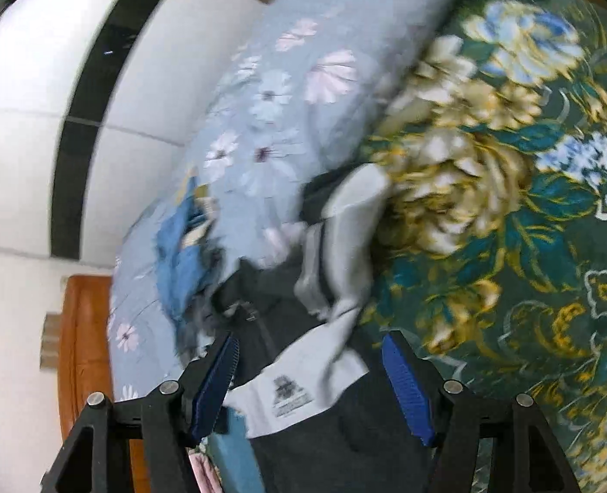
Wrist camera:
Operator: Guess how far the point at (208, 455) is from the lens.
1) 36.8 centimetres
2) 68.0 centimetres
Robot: 2
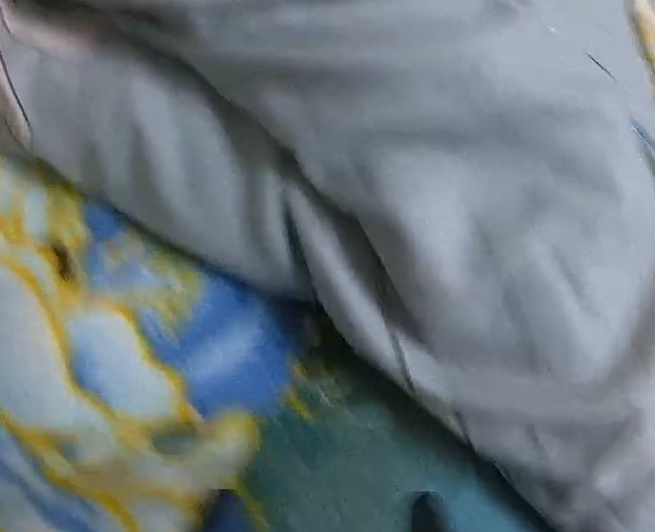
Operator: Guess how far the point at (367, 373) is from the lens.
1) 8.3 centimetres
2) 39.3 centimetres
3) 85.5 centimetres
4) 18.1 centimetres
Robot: 4
